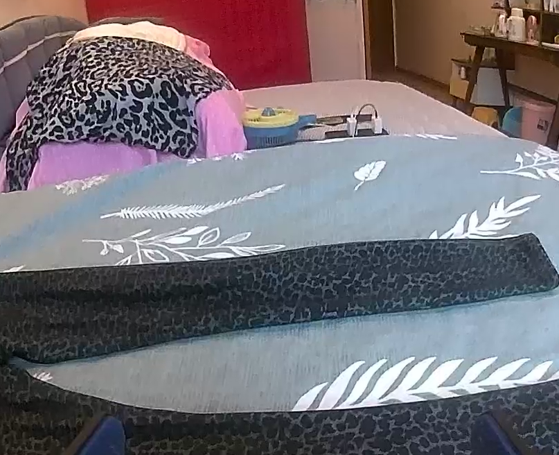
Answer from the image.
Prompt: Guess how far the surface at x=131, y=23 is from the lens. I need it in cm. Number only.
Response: 217

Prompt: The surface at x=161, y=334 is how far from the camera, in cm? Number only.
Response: 42

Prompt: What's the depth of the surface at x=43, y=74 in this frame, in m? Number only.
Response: 1.45

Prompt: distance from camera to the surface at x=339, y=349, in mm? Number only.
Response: 389

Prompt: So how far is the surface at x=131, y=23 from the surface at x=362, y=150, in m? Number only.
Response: 2.01

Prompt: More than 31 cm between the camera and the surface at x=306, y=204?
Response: yes

